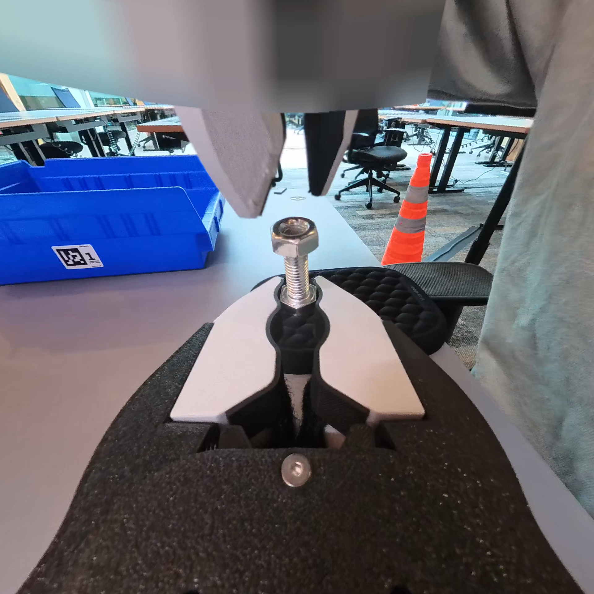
Is it point (560,85) or point (461,73) that's closer to the camera?
=> point (560,85)
Quick check: how far is point (28,270) from point (575,144)?
=> 49.4 centimeters
So which is further, point (527,231) or point (575,144)?
=> point (527,231)
Seen from the camera, which is farther off, point (467,329) or point (28,270)?
=> point (467,329)
Quick one: depth of point (570,567)?
=> 11.4 centimeters
Point (527,231) to point (467,329), how far?
=> 125.3 centimeters
